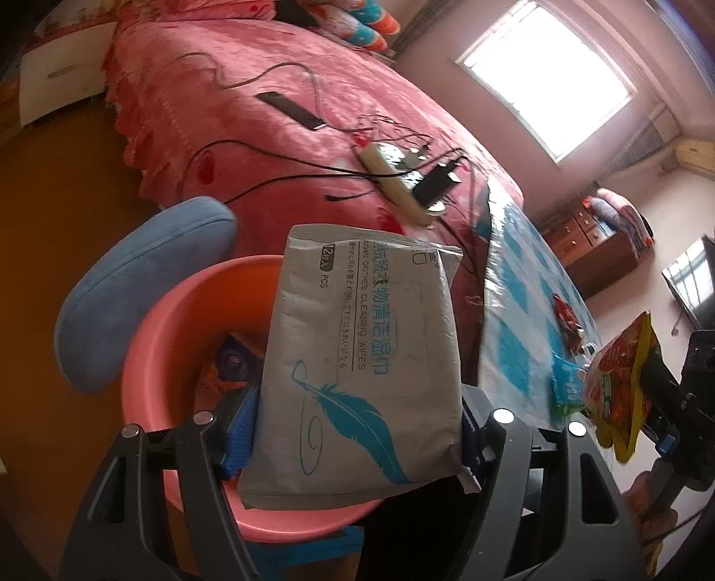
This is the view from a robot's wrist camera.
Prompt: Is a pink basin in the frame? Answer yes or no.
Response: yes

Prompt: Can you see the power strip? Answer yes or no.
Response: yes

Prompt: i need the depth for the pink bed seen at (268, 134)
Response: 34.5 centimetres

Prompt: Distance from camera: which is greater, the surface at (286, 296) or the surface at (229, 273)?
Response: the surface at (229, 273)

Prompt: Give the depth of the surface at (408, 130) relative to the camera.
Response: 69.1 centimetres

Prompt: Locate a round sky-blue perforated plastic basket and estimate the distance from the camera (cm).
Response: The camera can't see the round sky-blue perforated plastic basket from here.

